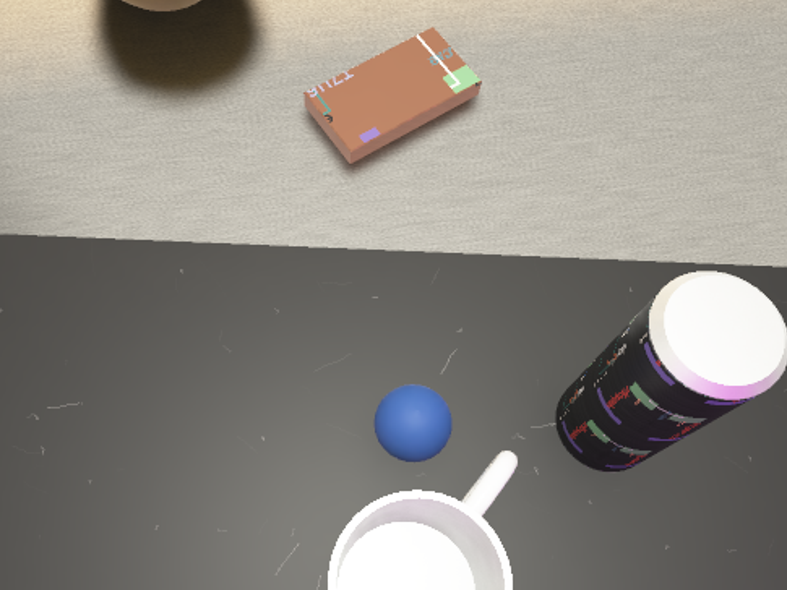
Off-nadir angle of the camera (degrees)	26
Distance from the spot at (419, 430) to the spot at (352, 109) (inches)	8.5
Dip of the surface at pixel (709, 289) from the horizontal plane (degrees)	0
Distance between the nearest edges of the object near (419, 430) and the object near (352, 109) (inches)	6.1
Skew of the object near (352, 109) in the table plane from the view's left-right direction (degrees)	35
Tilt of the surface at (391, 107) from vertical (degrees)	90
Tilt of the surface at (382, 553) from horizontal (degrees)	0
